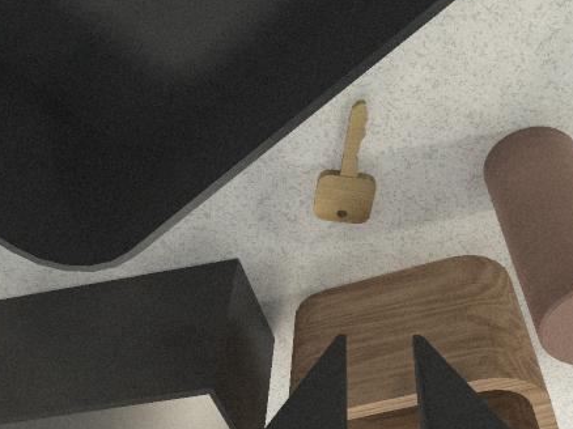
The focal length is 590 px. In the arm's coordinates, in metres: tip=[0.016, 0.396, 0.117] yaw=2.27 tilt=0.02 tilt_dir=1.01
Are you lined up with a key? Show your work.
Key: at (347, 179)
Going straight down, the gripper lands at: (366, 144)
Error right in the picture: about -0.007 m
Error up in the picture: about -0.014 m
Picture right, in the arm's axes = (cos(yaw), sin(yaw)) = (cos(2.27), sin(2.27)) = (-0.644, 0.765)
Picture up, in the arm's axes = (-sin(yaw), cos(yaw)) = (-0.765, -0.644)
Move = error right * picture right + error up * picture up = -0.007 * (-0.644, 0.765) + (-0.014) * (-0.765, -0.644) = (0.015, 0.004) m
Goal = tip + move = (0.016, 0.396) + (0.015, 0.004) = (0.031, 0.400) m
Length of the move = sqrt(0.015^2 + 0.004^2) = 0.016 m
Lined up (within 0.02 m)? 0.016 < 0.02, so yes
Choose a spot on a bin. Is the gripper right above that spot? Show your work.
Bin: at (455, 325)
Going straight down, the gripper lands at: (366, 144)
Error right in the picture: about 0.033 m
Error up in the picture: about -0.058 m
Picture right, in the arm's axes = (cos(yaw), sin(yaw)) = (cos(2.27), sin(2.27)) = (-0.644, 0.765)
Picture up, in the arm's axes = (-sin(yaw), cos(yaw)) = (-0.765, -0.644)
Move = error right * picture right + error up * picture up = 0.033 * (-0.644, 0.765) + (-0.058) * (-0.765, -0.644) = (0.023, 0.063) m
Goal = tip + move = (0.016, 0.396) + (0.023, 0.063) = (0.039, 0.459) m
Length of the move = sqrt(0.023^2 + 0.063^2) = 0.067 m
Lined up (within 0.02 m)? 0.067 >= 0.02, so no
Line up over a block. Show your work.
Block: at (104, 373)
Going straight down, the gripper lands at: (366, 144)
Error right in the picture: about -0.093 m
Error up in the picture: about -0.066 m
Picture right, in the arm's axes = (cos(yaw), sin(yaw)) = (cos(2.27), sin(2.27)) = (-0.644, 0.765)
Picture up, in the arm's axes = (-sin(yaw), cos(yaw)) = (-0.765, -0.644)
Move = error right * picture right + error up * picture up = -0.093 * (-0.644, 0.765) + (-0.066) * (-0.765, -0.644) = (0.110, -0.029) m
Goal = tip + move = (0.016, 0.396) + (0.110, -0.029) = (0.126, 0.367) m
Length of the move = sqrt(0.110^2 + (-0.029)^2) = 0.114 m
Lined up already (within 0.02 m)? 0.114 >= 0.02, so no
